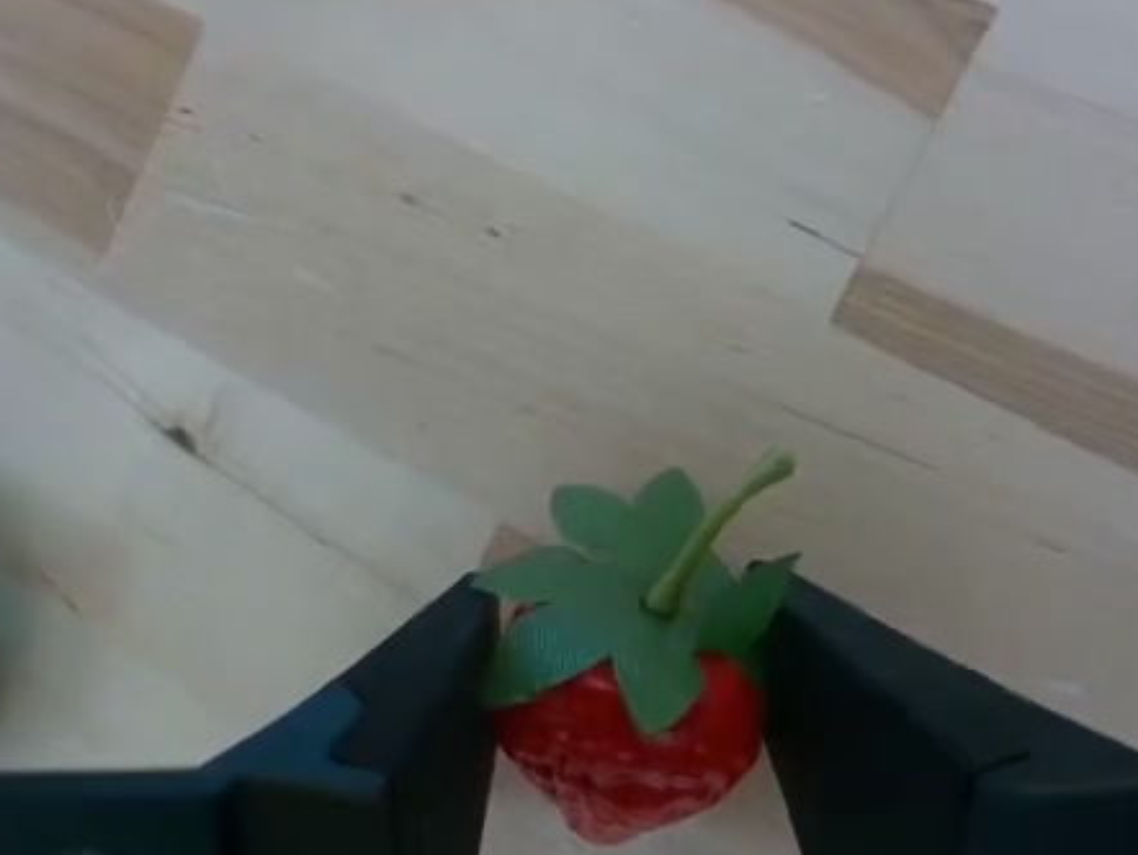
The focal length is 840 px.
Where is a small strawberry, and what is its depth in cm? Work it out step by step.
Location: (624, 696)
Endpoints: (633, 502), (655, 829)
Size in pixels = √((655 − 633)² + (829 − 502)²) = 328 px
Physical size ≈ 3.7 cm
Depth = focal length × physical size / size in pixels = 840 × 3.7 / 328 = 9.5 cm
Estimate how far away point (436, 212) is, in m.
0.111
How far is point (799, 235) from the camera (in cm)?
10.3
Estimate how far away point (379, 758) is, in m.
0.060
